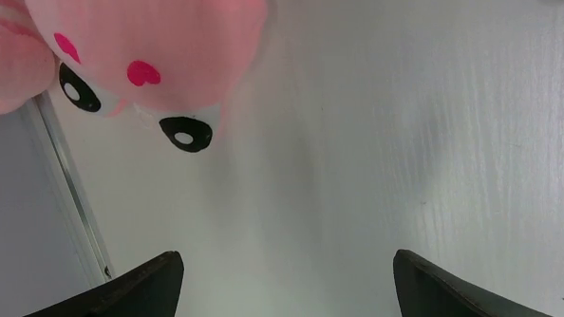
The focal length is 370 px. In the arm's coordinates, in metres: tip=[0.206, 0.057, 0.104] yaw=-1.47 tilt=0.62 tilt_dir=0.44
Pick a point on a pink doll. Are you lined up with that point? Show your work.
Pink doll: at (14, 60)
Where the gripper would land if lowered straight down: (321, 203)
Offset right in the image ≈ -0.156 m
Offset up in the image ≈ 0.085 m
Image right, in the arm's axes = (cos(yaw), sin(yaw)) = (cos(-1.47), sin(-1.47)) = (0.101, -0.995)
Image up, in the arm's axes = (-sin(yaw), cos(yaw)) = (0.995, 0.101)
Move = offset right × image right + offset up × image up = -0.156 × (0.101, -0.995) + 0.085 × (0.995, 0.101) = (0.069, 0.164) m
Goal = tip + move = (0.206, 0.057) + (0.069, 0.164) = (0.275, 0.221) m
Distance to move = √(0.069² + 0.164²) = 0.178 m
Lined up (within 0.02 m)? 0.178 ≥ 0.02, so no
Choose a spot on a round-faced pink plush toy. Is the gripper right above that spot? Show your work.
Round-faced pink plush toy: at (163, 48)
Where the gripper would land if lowered straight down: (321, 203)
Offset right in the image ≈ -0.057 m
Offset up in the image ≈ 0.083 m
Image right, in the arm's axes = (cos(yaw), sin(yaw)) = (cos(-1.47), sin(-1.47)) = (0.101, -0.995)
Image up, in the arm's axes = (-sin(yaw), cos(yaw)) = (0.995, 0.101)
Move = offset right × image right + offset up × image up = -0.057 × (0.101, -0.995) + 0.083 × (0.995, 0.101) = (0.077, 0.065) m
Goal = tip + move = (0.206, 0.057) + (0.077, 0.065) = (0.283, 0.122) m
Distance to move = √(0.077² + 0.065²) = 0.101 m
Lined up (within 0.02 m)? 0.101 ≥ 0.02, so no
